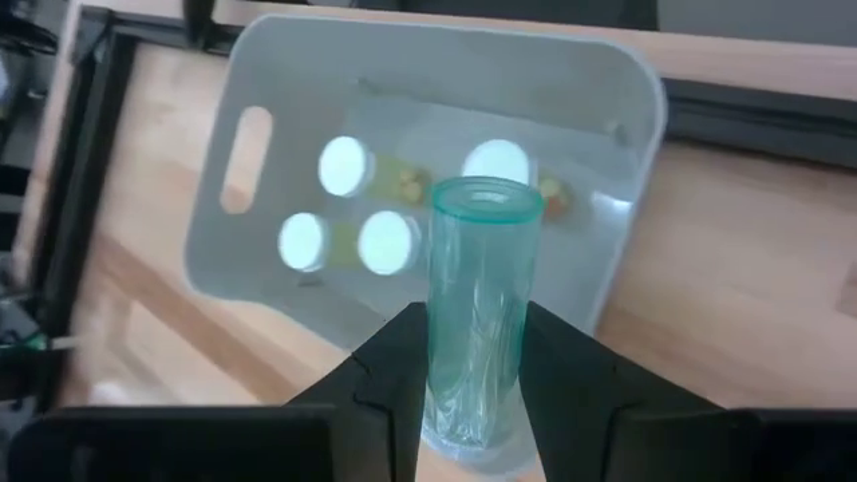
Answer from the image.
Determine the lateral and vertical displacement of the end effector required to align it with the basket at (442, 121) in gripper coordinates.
left: 0.004 meters and up: 0.034 meters

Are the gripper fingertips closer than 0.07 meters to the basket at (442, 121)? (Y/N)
N

